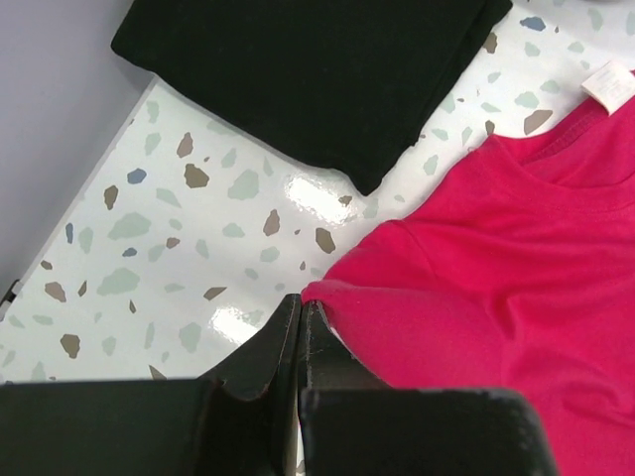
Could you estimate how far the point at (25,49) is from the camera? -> It's roughly 25.1 centimetres from the lens.
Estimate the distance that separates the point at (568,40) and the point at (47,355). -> approx 47.7 centimetres
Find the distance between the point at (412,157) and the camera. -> Roughly 29.8 centimetres from the viewpoint.
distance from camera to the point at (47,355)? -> 29.8 centimetres, roughly.
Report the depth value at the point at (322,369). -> Looks like 8.1 centimetres.
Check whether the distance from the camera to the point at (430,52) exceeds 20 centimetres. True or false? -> True
